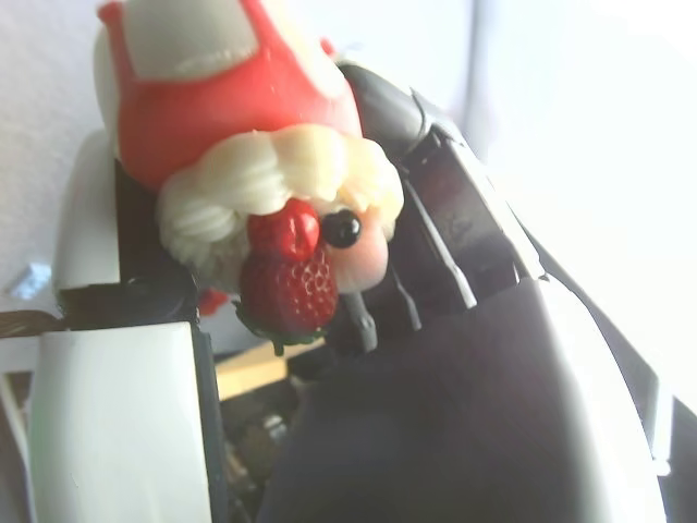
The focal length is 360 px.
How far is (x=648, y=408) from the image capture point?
486 mm

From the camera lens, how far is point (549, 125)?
38.6 cm

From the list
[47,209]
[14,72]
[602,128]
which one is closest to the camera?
[14,72]

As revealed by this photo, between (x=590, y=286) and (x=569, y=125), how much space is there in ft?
0.846

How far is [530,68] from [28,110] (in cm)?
39.3

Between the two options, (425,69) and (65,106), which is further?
(425,69)

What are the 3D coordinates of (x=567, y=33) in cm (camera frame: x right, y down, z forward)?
(16.3, -20.4, 29.5)

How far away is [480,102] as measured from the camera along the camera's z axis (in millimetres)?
440

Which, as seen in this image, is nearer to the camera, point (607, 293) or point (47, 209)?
point (47, 209)

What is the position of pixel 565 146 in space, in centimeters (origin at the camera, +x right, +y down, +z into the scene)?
(21.1, -14.4, 39.0)

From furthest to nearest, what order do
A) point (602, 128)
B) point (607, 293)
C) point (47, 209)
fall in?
point (607, 293) → point (602, 128) → point (47, 209)

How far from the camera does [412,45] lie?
322 millimetres

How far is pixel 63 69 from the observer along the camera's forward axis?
0.604ft

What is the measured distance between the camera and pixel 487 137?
1.578ft

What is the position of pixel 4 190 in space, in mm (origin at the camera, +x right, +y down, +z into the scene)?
(-230, -55, 217)

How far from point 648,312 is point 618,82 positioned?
1.017 ft

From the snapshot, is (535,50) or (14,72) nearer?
(14,72)

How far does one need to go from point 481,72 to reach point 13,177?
0.426 metres

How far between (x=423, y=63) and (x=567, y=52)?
128 millimetres

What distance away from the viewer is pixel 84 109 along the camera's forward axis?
0.207m

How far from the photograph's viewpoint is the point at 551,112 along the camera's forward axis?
37.0cm

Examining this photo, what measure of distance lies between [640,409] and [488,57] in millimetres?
500

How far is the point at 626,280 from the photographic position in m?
0.464
